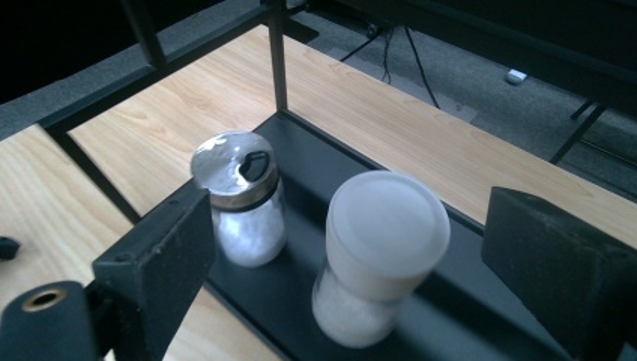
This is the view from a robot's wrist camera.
* **viewer distance to the frosted white lid seen at <383, 226>:** 14 cm.
* **viewer distance to the spot at <307, 21>:** 182 cm.
* **viewer distance to the spot at <265, 152>:** 21 cm.
* **viewer distance to the spot at <182, 109>:** 40 cm.
* **viewer distance to the spot at <606, 170>:** 121 cm.
